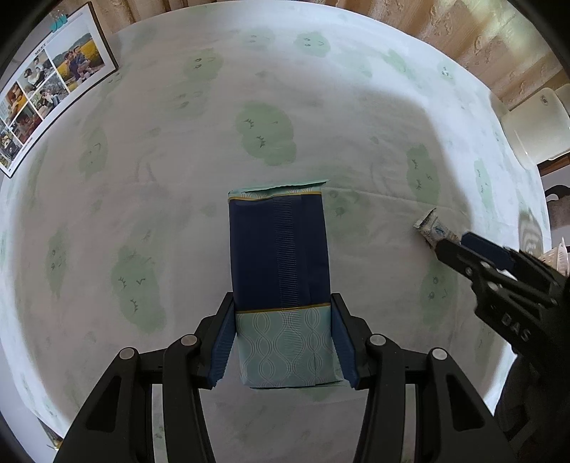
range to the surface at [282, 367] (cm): 10
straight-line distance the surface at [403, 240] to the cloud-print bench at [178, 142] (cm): 21
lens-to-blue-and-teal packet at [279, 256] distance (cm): 11
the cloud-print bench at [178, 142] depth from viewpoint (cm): 16
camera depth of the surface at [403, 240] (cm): 16
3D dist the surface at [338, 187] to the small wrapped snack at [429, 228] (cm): 9
